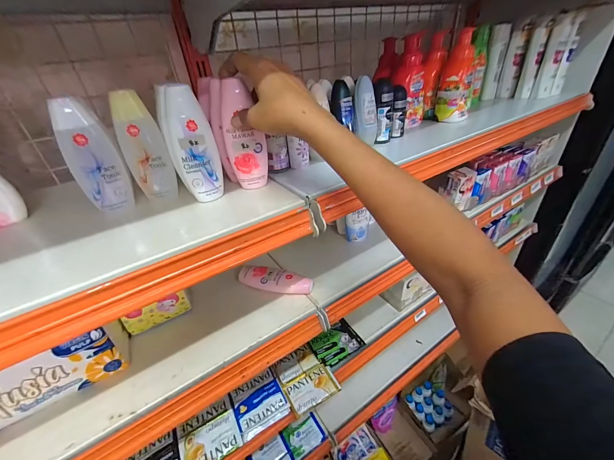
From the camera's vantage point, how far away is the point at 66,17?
42.6cm

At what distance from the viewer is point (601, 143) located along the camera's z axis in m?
0.77

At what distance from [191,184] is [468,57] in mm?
566

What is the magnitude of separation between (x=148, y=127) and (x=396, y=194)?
0.30 m

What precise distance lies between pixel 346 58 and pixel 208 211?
574 millimetres

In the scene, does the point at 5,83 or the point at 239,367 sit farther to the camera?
the point at 5,83

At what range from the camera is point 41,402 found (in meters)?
0.33

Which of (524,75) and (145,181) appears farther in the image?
(524,75)

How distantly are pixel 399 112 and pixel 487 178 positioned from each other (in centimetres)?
30.4

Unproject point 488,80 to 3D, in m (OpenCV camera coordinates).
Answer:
(0.482, -0.396, 0.718)

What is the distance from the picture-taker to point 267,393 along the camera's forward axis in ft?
1.70

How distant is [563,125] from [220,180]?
960mm

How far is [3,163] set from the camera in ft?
1.77

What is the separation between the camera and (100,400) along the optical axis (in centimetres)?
35.4

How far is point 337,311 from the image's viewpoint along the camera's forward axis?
0.46 m

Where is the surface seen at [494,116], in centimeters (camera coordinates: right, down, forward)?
(53.7, -32.5, 77.3)

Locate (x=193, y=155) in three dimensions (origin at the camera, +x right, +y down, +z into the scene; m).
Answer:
(-0.135, -0.089, 0.322)

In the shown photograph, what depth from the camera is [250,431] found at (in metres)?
0.47

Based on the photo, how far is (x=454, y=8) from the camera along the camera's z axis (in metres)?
0.85

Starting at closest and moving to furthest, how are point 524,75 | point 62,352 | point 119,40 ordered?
point 62,352, point 119,40, point 524,75

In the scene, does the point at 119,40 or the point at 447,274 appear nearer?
the point at 447,274

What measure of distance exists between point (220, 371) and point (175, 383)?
59mm

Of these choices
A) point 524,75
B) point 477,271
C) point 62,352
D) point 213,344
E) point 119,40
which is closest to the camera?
point 477,271
